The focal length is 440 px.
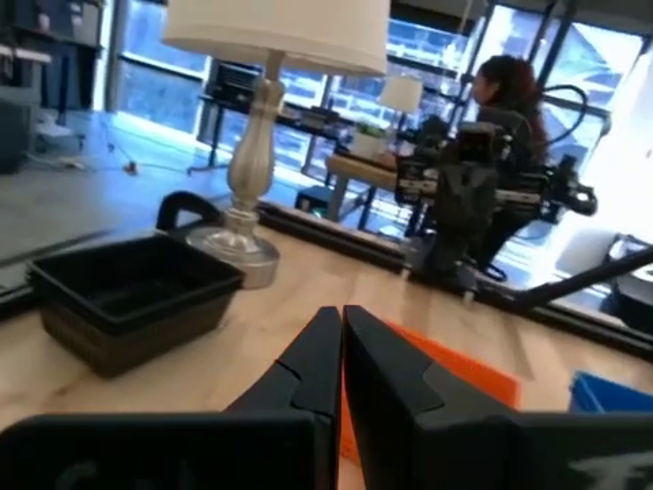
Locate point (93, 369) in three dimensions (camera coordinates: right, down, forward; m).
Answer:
(-0.186, 0.099, 0.337)

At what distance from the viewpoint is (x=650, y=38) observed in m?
3.793

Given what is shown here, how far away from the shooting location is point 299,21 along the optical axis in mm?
402

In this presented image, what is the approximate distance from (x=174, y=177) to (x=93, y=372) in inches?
160.32

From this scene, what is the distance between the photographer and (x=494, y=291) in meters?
0.749

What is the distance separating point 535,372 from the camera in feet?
1.840

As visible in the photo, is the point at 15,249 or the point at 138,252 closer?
the point at 138,252

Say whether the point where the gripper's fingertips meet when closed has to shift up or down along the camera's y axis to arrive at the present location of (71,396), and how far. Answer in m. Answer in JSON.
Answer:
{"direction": "down", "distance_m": 0.089}

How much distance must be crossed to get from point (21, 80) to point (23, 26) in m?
0.732

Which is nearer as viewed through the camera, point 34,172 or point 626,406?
point 626,406

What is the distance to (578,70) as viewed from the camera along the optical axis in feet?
13.448

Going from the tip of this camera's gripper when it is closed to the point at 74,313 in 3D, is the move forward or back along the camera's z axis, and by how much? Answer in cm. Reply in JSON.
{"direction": "forward", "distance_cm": 21.5}

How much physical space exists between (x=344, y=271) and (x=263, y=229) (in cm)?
18.8

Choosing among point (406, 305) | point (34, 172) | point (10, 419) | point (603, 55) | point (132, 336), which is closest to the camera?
point (10, 419)

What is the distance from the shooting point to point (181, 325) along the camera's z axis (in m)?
0.379

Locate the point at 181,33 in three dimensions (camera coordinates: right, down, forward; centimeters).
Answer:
(-13.9, -20.2, 41.3)

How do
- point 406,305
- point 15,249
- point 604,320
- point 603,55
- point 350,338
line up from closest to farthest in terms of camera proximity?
point 350,338 < point 406,305 < point 604,320 < point 15,249 < point 603,55

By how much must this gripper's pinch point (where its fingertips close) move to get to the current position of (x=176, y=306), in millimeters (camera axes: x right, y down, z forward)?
(-129, 31, 249)

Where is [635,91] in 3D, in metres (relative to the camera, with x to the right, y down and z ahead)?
(2.614, -1.297, 3.883)

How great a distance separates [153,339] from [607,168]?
4.652 meters

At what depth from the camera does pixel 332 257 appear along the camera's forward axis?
75.3cm

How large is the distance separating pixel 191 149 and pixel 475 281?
4711 mm

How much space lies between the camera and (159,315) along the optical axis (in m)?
0.344

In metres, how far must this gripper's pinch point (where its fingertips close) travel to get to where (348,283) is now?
0.553

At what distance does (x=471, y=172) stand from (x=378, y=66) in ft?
0.629

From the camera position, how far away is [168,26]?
16.62 inches
